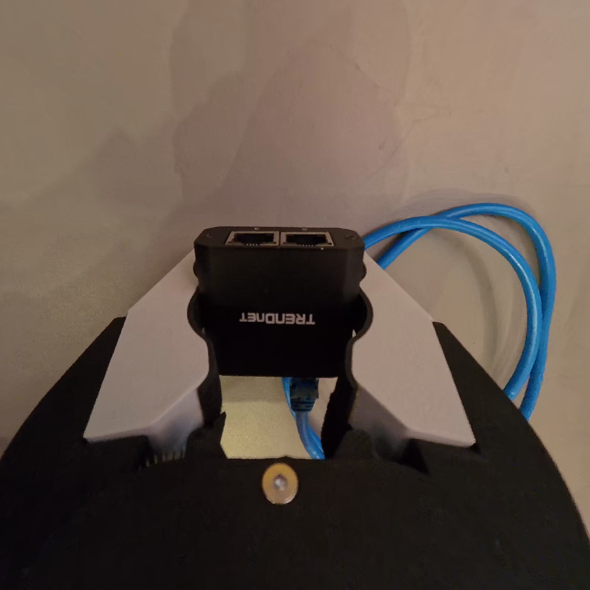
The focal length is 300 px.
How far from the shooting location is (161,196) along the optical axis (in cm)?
13.9

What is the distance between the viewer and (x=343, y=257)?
8.9 cm

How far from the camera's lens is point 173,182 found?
138 mm

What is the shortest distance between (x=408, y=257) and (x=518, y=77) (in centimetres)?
9.9

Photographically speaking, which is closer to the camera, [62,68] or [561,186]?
[62,68]

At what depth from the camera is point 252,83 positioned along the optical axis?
0.431 feet

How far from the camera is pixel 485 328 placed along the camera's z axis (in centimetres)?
18.1

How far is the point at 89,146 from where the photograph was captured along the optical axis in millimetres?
129

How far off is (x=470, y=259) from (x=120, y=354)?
6.81 inches

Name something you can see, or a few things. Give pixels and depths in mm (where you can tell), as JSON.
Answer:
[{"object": "table", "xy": [116, 117], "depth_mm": 128}, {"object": "blue ethernet cord", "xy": [532, 302]}, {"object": "small black switch", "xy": [279, 309], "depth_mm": 95}]

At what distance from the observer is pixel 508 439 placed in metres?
0.065

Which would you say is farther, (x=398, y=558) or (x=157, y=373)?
(x=157, y=373)

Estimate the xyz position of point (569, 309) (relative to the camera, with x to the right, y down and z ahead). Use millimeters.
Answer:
(159, 7, 184)

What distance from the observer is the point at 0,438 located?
0.161 meters

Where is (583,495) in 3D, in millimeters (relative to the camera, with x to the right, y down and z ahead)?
(198, 137, 225)

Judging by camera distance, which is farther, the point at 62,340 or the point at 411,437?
the point at 62,340

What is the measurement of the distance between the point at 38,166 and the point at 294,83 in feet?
0.413

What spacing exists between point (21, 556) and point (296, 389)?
81 mm
